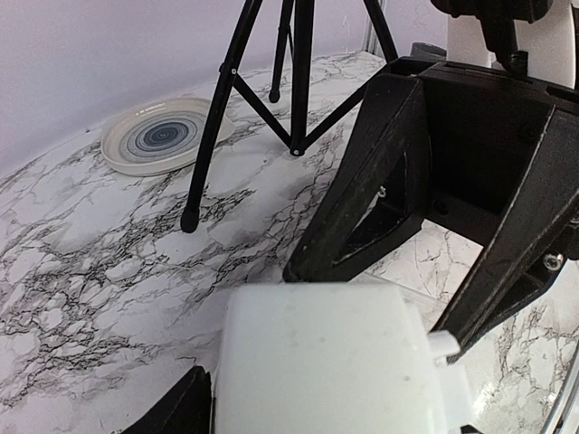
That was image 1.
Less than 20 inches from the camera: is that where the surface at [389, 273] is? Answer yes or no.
yes
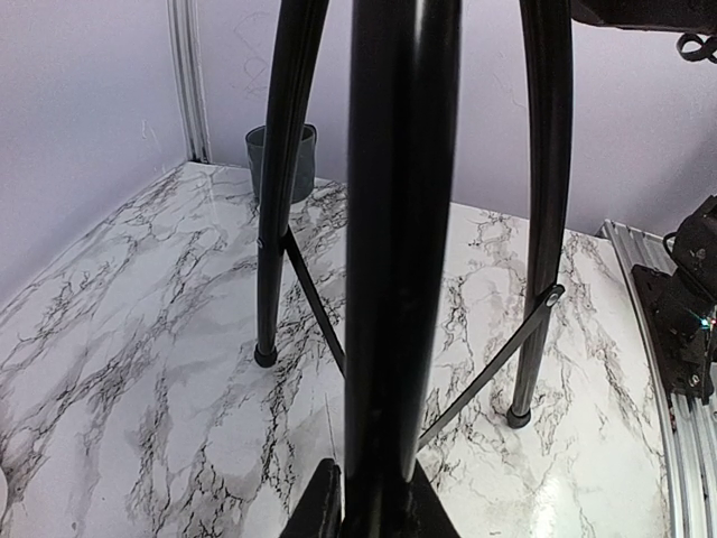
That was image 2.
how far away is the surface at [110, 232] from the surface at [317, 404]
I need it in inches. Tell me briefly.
The distance is about 15.1 inches.
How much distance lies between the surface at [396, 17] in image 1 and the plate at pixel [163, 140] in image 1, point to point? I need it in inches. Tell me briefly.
They're about 27.4 inches apart.
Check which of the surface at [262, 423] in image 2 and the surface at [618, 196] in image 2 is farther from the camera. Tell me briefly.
It's the surface at [618, 196] in image 2.
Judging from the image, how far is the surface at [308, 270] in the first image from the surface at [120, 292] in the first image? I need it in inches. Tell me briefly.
Just about 9.4 inches.
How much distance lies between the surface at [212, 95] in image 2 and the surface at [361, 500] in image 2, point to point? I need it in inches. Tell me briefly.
Just about 27.2 inches.
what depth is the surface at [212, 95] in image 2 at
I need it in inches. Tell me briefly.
About 23.0 inches from the camera.
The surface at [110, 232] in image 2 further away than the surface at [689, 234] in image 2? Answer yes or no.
yes
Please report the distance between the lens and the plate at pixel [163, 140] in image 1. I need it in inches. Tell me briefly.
15.4 inches or so.
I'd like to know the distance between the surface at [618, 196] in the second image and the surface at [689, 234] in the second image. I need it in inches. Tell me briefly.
About 9.5 inches apart.
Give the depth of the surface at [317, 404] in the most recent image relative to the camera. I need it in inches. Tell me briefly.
Roughly 10.7 inches.
